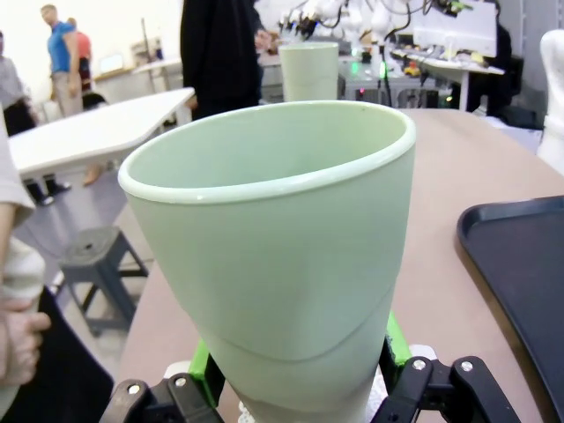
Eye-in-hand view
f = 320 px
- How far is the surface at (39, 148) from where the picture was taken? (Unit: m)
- around 0.816m
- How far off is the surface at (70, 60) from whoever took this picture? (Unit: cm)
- around 209.0cm
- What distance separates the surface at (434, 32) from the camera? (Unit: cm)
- around 172.0cm
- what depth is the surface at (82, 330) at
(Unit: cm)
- around 123.2cm
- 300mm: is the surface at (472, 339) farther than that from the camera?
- no
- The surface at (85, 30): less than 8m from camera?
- yes
